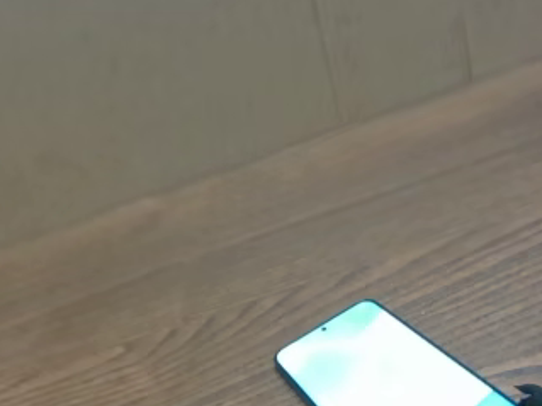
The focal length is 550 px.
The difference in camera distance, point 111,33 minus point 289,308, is 17.0 cm.
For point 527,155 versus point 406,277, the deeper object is point 527,155.
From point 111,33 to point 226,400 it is 39.4 cm.
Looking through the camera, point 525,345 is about 30.7 cm away.
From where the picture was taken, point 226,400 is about 32.4 cm away.
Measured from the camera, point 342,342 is 33.1 cm away.
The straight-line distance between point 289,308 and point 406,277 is 8.1 cm.
